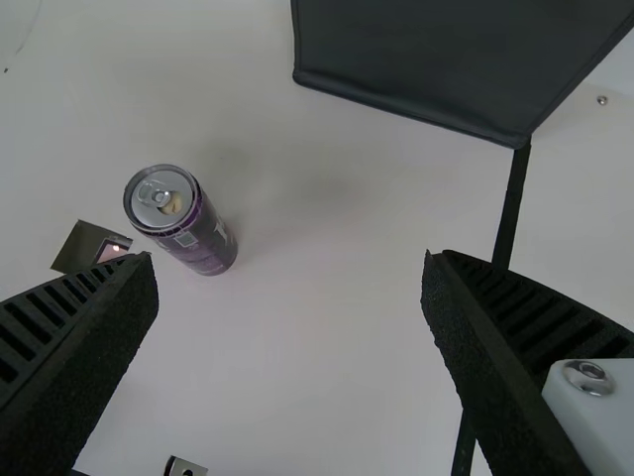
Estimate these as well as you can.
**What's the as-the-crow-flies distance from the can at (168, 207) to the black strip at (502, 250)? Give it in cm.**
Roughly 35.1 cm in a straight line.

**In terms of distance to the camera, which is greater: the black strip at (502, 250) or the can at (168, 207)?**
The black strip.

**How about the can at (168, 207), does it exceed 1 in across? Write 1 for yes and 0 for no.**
1

